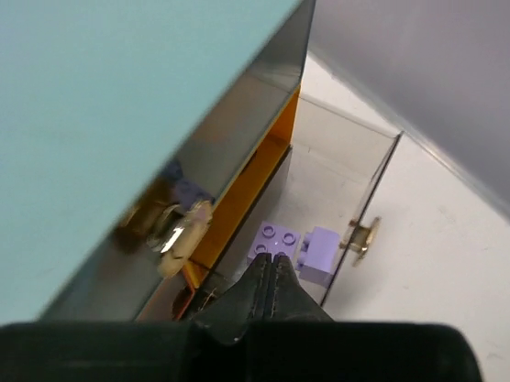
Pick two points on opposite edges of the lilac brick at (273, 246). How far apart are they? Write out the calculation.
Actual size ≈ 3.1 cm
Edge pixels: (254, 240), (293, 253)
Size in the image = sqrt((293 - 254)^2 + (253 - 240)^2) = 41 px
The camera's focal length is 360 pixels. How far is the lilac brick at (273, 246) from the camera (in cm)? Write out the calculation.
Depth = focal length * actual size / size in the image = 360 * 3.1 / 41 = 27.2 cm
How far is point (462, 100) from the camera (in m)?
0.450
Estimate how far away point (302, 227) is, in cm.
39.6
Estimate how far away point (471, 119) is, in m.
0.456
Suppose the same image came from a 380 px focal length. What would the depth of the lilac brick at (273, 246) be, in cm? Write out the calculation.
Depth = focal length * actual size / size in the image = 380 * 3.1 / 41 = 28.7 cm
